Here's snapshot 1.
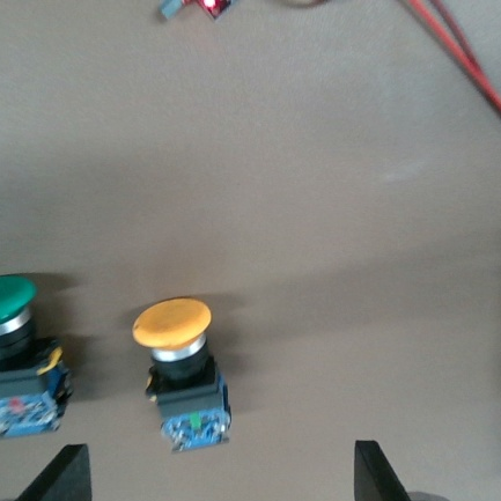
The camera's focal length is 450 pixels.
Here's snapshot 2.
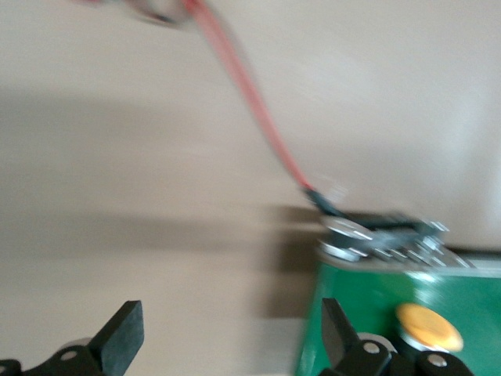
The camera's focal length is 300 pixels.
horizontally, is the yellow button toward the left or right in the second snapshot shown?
Right
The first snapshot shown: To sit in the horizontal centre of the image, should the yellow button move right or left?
Right
